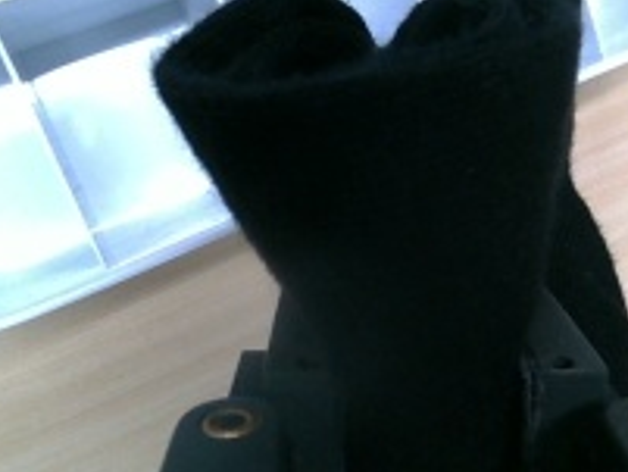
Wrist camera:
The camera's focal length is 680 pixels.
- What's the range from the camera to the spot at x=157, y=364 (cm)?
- about 25.6 centimeters
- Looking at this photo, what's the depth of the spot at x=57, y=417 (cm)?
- about 24.7 centimeters
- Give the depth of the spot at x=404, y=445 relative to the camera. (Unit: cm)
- about 7.7 centimeters
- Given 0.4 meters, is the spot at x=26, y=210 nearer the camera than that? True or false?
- true
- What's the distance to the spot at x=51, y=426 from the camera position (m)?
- about 0.246 meters
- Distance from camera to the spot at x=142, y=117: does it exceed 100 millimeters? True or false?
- true
